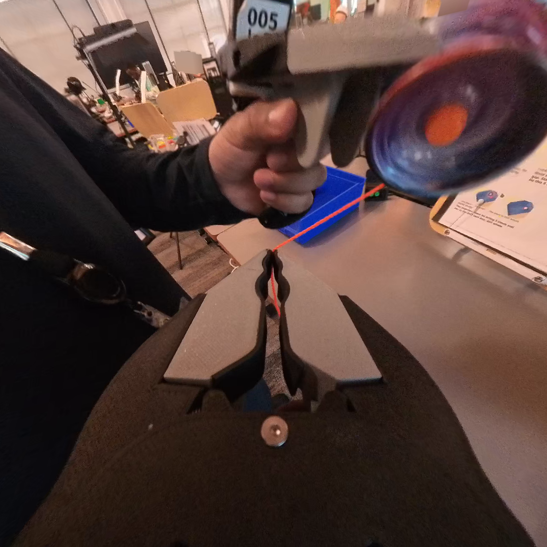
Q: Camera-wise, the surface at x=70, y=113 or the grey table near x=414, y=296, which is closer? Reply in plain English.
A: The surface at x=70, y=113 is nearer the lens.
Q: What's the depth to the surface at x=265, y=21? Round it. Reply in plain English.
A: Around 17 cm.
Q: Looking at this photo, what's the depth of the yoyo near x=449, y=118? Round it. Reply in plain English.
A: Depth: 8 cm.
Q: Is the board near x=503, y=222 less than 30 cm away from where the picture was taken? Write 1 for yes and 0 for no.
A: 0
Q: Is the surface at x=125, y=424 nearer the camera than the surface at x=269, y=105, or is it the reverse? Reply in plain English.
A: I'd say the surface at x=125, y=424.
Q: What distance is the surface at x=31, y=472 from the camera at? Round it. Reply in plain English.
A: I'd say 14 cm.
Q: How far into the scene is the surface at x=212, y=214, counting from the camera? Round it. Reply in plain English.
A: The camera is 26 cm from the surface at x=212, y=214.
